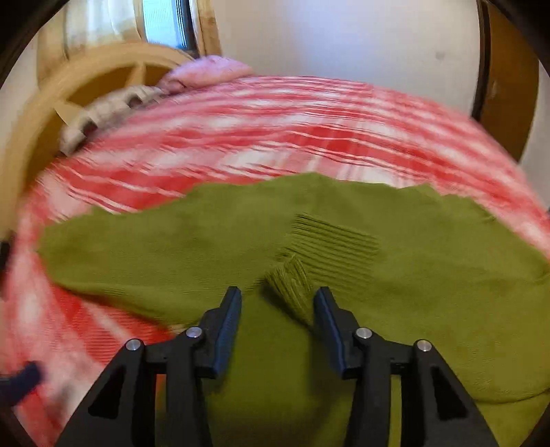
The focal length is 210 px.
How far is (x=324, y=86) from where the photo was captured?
670 mm

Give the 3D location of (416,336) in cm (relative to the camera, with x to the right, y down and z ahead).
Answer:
(9.0, 6.5, 10.4)

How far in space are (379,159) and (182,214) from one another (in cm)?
25.6

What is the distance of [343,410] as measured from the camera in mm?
81

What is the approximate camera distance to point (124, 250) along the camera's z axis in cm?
16.8

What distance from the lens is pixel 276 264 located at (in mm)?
138

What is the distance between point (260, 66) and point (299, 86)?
152.0 centimetres

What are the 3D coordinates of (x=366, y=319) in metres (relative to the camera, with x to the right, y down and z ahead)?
(0.056, 0.052, 0.117)

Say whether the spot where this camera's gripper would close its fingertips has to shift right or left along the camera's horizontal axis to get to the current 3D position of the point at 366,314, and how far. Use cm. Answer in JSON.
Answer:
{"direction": "right", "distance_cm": 5.6}

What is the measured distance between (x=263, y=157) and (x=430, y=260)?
0.226 m

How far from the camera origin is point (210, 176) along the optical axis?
9.85 inches

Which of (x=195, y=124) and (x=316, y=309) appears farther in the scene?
(x=195, y=124)

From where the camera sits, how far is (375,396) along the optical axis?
4.2 cm

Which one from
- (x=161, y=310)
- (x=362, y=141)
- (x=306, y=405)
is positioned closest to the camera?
(x=306, y=405)

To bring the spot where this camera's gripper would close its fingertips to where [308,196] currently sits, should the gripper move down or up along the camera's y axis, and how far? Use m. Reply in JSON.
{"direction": "up", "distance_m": 0.074}

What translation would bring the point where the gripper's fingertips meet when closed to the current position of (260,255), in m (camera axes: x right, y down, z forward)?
(-0.013, -0.023, 0.020)

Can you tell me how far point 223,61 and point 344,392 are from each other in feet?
5.357

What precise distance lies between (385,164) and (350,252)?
0.176 metres

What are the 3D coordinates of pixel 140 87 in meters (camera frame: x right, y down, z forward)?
(-0.698, -0.760, 0.703)

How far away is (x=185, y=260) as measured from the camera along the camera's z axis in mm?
153

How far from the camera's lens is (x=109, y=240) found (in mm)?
182

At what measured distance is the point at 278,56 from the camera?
1.512 m

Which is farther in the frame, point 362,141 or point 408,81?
point 408,81

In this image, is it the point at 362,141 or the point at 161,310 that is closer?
the point at 161,310

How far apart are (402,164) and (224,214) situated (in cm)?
24.6

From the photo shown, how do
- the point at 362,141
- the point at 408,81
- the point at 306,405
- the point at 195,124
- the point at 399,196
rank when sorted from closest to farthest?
the point at 306,405 < the point at 399,196 < the point at 362,141 < the point at 195,124 < the point at 408,81

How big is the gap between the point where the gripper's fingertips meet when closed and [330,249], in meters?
0.049
